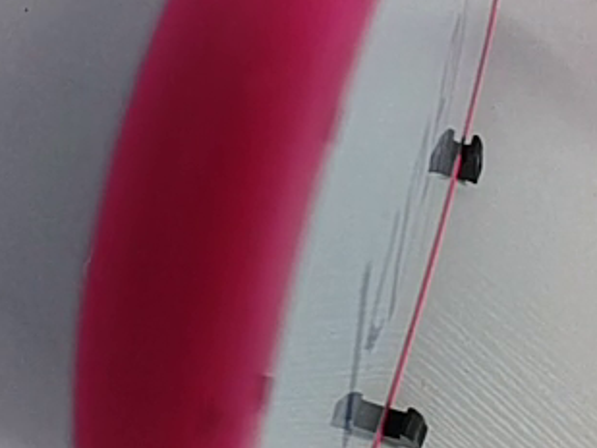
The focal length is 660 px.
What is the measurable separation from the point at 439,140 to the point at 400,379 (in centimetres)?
14.5

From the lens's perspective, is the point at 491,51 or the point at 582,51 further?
the point at 582,51

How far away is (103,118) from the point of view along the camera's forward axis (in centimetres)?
31.5

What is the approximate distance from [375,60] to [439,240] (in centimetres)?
11.6

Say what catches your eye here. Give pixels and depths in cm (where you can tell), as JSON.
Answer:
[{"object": "board", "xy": [209, 250]}, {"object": "writing", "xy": [369, 309], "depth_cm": 32.2}]

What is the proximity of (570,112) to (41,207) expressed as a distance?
1.136 ft

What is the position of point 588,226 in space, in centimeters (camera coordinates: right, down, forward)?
(18.5, 0.2, 39.2)

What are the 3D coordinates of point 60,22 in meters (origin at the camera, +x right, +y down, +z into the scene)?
(-0.129, -0.109, 0.330)

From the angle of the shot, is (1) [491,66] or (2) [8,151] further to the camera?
(1) [491,66]

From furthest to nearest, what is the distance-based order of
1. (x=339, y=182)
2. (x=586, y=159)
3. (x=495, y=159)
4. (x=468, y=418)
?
(x=586, y=159) → (x=495, y=159) → (x=339, y=182) → (x=468, y=418)

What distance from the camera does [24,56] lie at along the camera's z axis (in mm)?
314

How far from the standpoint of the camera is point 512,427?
12.67 inches

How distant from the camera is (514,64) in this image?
0.427 metres

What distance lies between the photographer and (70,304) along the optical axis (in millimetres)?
277

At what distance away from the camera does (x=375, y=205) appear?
0.346m

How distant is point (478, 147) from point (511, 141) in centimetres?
4.8

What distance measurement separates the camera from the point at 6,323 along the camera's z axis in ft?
0.867

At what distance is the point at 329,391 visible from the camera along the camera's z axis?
0.301 meters
